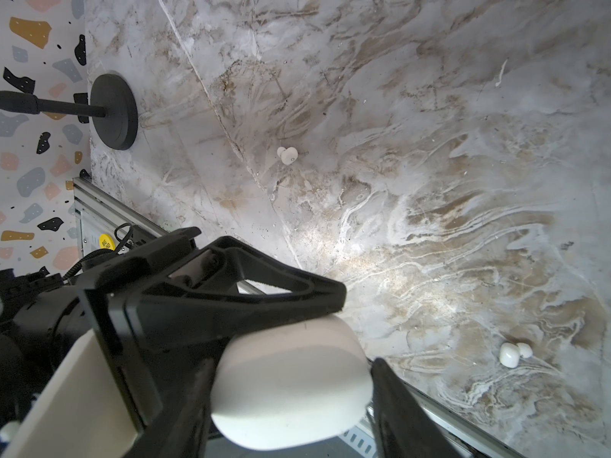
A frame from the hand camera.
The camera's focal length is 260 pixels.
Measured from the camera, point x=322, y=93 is 281 millimeters away.
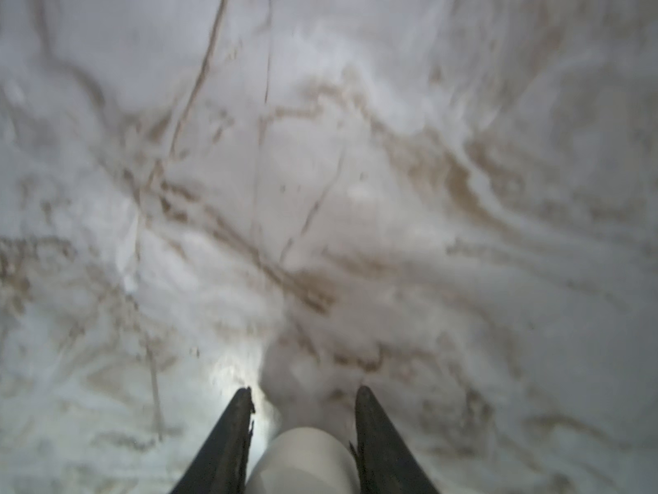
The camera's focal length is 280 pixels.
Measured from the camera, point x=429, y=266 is 99 millimeters away.
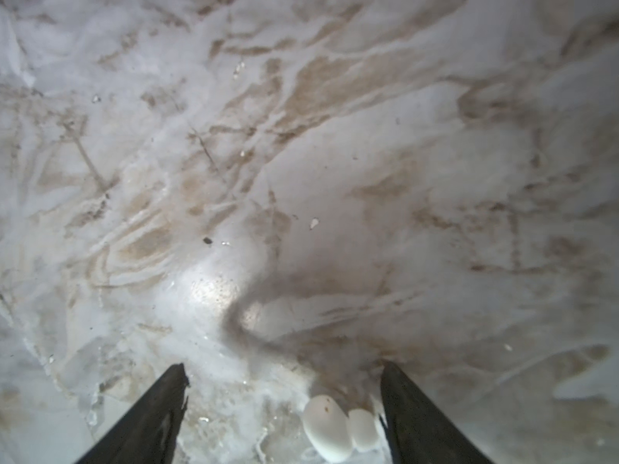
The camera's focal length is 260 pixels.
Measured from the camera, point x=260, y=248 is 101 millimeters away.
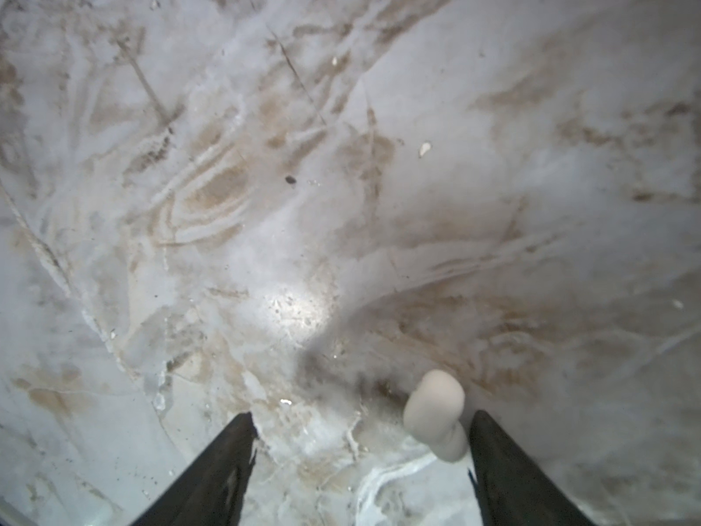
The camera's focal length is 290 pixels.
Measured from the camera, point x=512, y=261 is 83 millimeters away.
